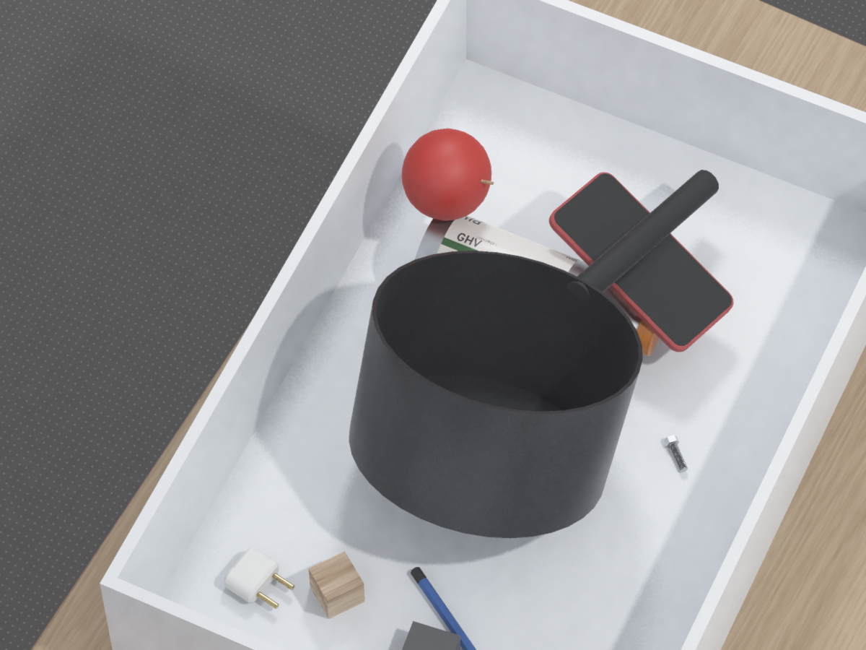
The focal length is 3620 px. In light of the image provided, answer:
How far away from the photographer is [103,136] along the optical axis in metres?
3.980

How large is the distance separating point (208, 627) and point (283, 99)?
5.069 ft

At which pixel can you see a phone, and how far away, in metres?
(657, 277), 2.741 metres

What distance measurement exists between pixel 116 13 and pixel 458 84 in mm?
1229

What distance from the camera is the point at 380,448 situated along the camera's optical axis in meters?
2.606

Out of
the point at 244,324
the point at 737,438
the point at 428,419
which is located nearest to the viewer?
the point at 428,419

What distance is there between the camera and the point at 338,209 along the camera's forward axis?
2729 millimetres

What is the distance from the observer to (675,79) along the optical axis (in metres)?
2.810

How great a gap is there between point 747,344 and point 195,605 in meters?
0.472

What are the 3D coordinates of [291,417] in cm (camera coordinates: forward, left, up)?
(274.9, 10.8, -7.0)

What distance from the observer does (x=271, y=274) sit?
3.887 m

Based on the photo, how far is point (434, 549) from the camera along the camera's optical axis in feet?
8.829

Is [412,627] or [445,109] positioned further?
[445,109]

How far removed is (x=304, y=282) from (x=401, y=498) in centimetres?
20.6

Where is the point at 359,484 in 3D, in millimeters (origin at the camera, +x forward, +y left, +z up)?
(2719, 55, -120)

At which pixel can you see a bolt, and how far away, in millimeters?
(677, 453), 2723 millimeters

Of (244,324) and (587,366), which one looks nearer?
(587,366)

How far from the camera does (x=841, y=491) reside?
2717 mm

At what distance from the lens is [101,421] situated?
12.453 ft
